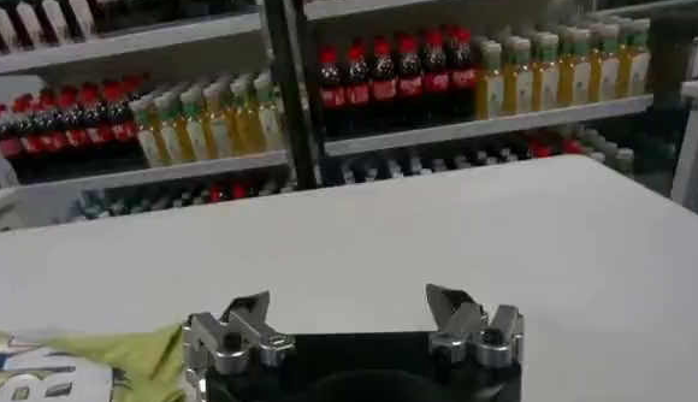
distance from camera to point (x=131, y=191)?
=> It's roughly 1.382 metres from the lens.
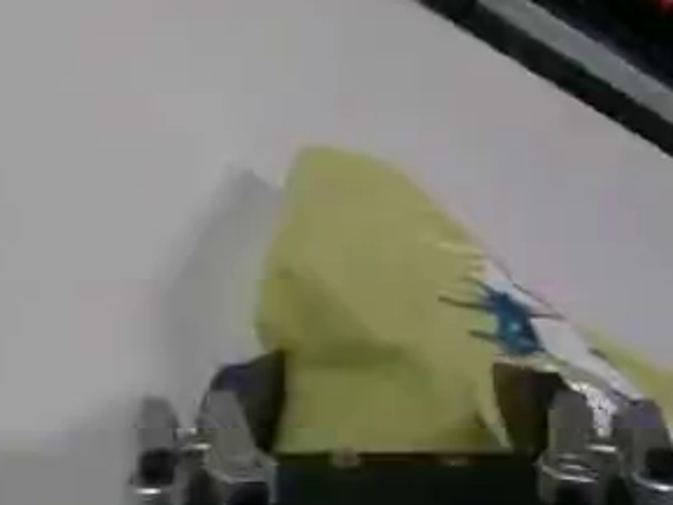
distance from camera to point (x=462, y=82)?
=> It's roughly 0.497 metres from the lens.
